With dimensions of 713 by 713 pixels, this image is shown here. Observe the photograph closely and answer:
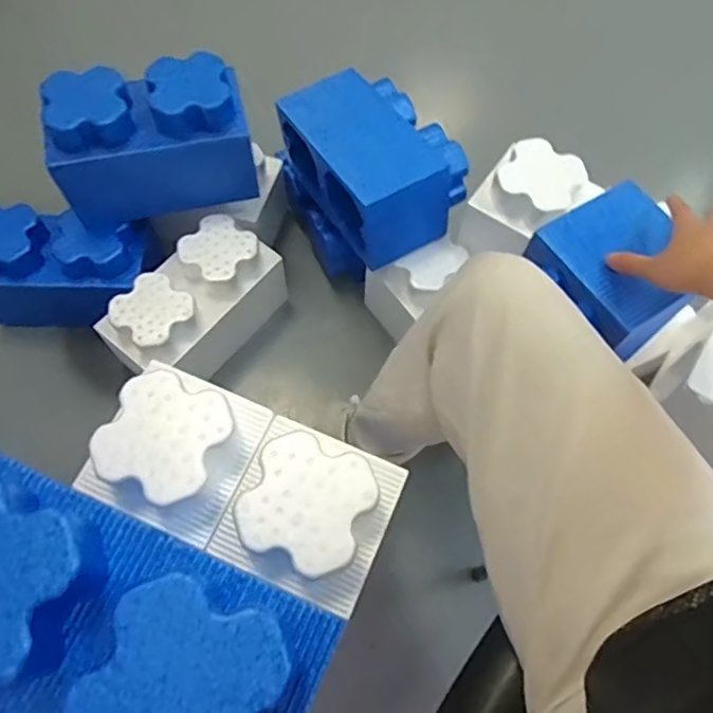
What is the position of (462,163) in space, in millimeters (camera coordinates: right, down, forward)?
(165, -299, 940)

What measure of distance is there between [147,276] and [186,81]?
0.30m

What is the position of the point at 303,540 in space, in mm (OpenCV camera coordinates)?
(-48, 164, 544)

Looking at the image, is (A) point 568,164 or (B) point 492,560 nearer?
(B) point 492,560

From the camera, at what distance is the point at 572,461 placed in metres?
0.50

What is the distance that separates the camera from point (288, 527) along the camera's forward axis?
54.5cm

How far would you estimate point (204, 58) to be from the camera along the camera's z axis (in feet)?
2.98

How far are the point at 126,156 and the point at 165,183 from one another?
3.54 inches

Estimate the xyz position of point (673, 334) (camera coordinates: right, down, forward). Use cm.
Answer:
(52.7, -3.6, 101.0)

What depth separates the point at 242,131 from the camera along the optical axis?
939 millimetres

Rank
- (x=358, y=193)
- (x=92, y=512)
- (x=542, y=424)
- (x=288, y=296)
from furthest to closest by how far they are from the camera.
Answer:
(x=288, y=296) > (x=358, y=193) > (x=542, y=424) > (x=92, y=512)

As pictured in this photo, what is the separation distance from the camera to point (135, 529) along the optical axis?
0.44m

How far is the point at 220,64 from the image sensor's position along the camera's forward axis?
0.91m

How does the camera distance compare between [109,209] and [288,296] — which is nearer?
[109,209]

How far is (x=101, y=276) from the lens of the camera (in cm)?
101.2

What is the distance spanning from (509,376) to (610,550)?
6.35 inches

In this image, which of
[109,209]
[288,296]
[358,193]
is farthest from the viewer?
[288,296]

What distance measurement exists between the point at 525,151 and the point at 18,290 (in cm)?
85.0

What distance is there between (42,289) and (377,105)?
25.06 inches

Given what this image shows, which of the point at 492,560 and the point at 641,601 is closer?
the point at 641,601

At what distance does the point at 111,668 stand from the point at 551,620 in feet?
1.10

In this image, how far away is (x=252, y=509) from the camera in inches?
21.63

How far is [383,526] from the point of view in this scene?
1.922 feet
